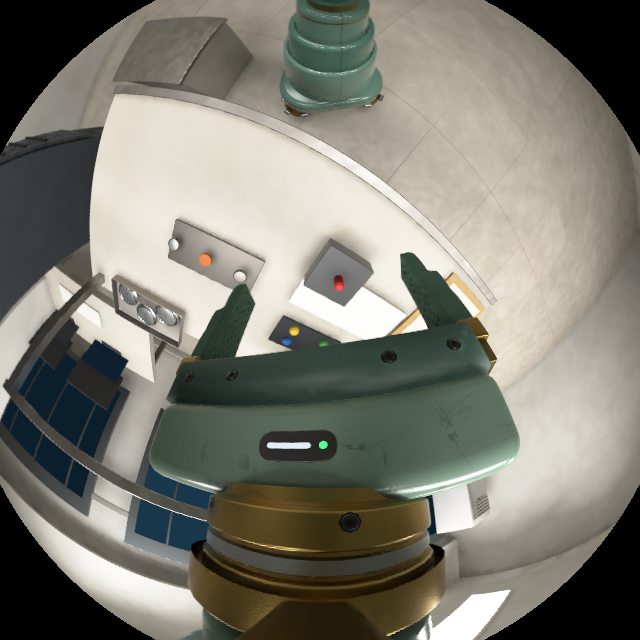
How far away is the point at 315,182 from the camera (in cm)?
38.3

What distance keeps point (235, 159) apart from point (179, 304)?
463 mm

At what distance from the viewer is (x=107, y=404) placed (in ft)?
2.426

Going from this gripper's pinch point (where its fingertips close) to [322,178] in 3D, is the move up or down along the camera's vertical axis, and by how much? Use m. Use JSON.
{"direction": "up", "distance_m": 0.259}

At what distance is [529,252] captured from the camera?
1196 millimetres

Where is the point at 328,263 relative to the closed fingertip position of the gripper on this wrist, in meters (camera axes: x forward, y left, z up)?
(0.275, -0.015, 0.085)

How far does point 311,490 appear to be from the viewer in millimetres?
32

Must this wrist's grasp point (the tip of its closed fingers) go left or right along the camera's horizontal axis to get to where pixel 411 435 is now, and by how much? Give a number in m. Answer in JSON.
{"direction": "right", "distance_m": 0.018}

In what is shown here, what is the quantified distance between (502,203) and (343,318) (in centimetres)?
155.3

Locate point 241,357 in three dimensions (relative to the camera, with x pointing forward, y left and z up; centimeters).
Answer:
(7.3, 2.8, -1.3)

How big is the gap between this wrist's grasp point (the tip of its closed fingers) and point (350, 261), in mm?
291

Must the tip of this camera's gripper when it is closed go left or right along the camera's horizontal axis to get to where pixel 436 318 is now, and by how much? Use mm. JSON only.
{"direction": "right", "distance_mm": 51}

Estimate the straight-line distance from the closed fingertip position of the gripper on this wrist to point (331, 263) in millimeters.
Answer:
289

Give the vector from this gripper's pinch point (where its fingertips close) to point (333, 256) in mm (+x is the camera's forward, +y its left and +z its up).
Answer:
(265, -25, 96)

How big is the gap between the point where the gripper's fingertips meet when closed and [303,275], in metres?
0.389

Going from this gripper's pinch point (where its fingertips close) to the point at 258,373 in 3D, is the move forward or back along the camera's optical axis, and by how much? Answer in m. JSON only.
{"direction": "back", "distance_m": 0.084}

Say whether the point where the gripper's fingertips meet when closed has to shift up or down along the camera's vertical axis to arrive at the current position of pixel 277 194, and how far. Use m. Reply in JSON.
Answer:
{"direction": "up", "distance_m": 0.236}

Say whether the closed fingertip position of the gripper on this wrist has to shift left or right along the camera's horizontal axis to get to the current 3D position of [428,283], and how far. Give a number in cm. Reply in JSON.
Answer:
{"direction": "right", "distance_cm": 5.5}

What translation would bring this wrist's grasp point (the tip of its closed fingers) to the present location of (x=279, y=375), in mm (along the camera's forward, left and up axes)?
(-87, 14, -46)

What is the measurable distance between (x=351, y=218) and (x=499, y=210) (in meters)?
1.482
